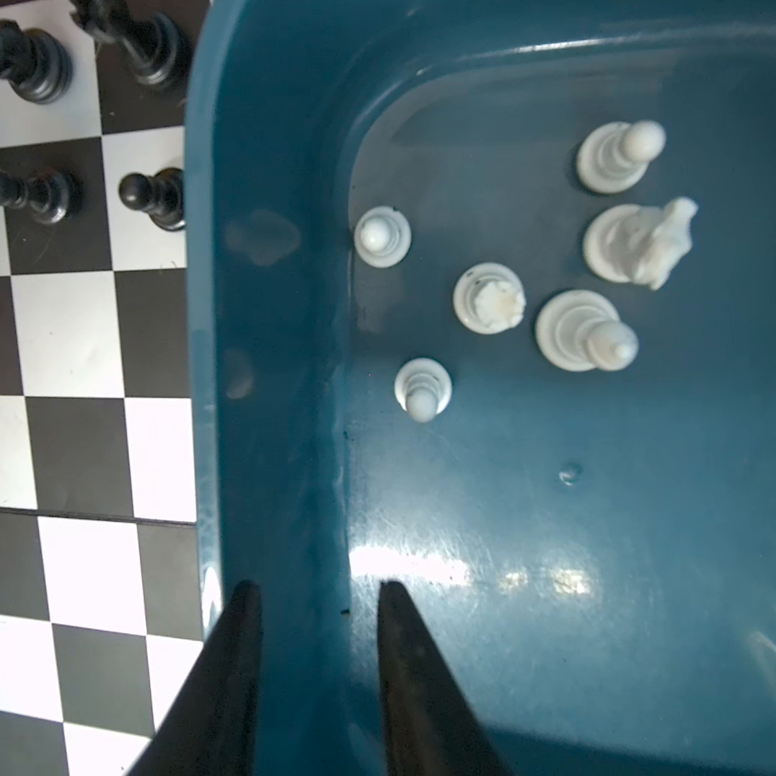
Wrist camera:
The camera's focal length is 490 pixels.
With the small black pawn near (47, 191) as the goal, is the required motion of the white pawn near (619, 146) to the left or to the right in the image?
left
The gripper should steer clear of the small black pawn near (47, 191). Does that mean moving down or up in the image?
down
